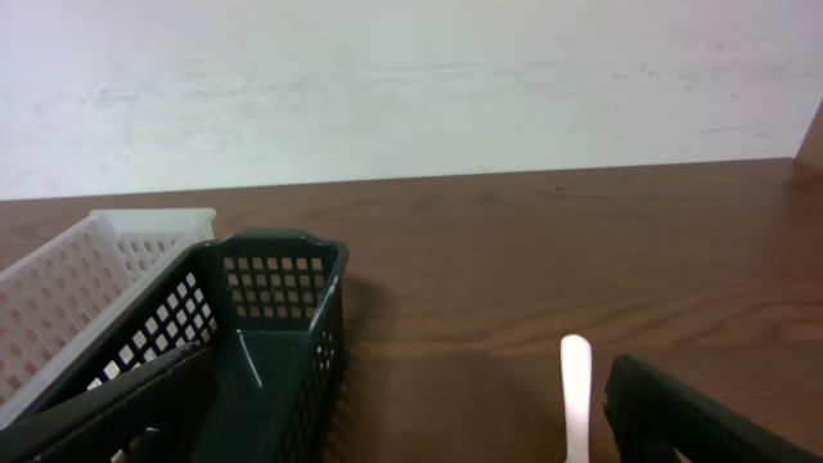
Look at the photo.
Query: By how much, and which way, is the black basket @ (244, 296) off to the side of the gripper, in cm?
Result: Left: 13 cm
Query: Horizontal alignment with the white basket @ (70, 287) requires moving which way, left or right?
Result: Left
Query: In which lateral direction, left or right, does the white handle sit relative to the gripper?
Result: Right
Query: What's the approach-axis offset to the white basket @ (70, 287) from the fingertips, in cm?
Result: 22 cm
Query: how far ahead along the gripper direction is the black basket @ (244, 296)
(Unit: cm)
Result: 21 cm
